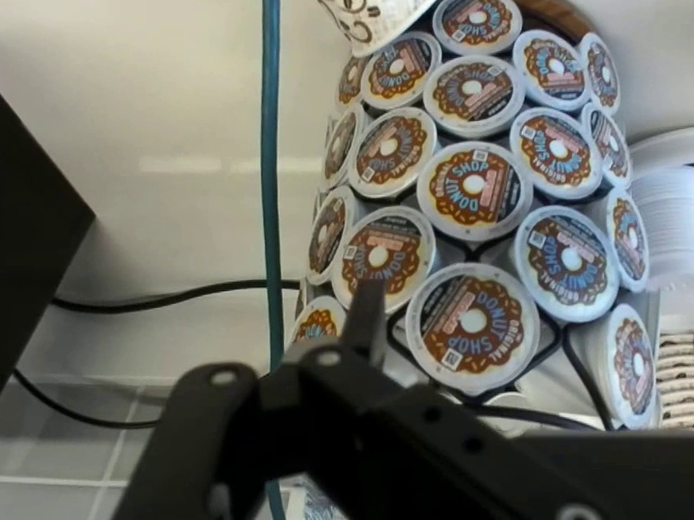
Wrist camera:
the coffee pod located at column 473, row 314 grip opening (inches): 2.0
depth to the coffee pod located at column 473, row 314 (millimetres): 221
